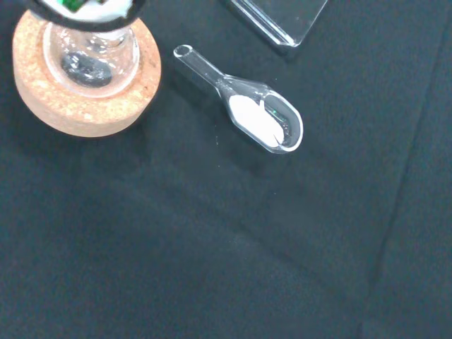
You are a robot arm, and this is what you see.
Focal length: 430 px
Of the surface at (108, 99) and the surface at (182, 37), the surface at (108, 99) is higher.
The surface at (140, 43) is 0.029 metres above the work surface.
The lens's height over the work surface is 0.259 metres.
